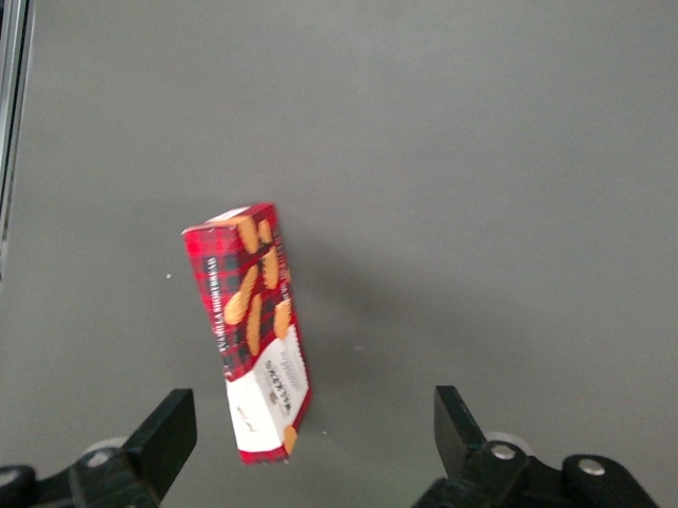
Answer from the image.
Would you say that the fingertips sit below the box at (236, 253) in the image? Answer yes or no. Yes
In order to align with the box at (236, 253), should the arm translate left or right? Left
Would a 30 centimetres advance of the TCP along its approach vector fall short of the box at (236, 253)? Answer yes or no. No
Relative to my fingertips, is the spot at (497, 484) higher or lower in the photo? Lower
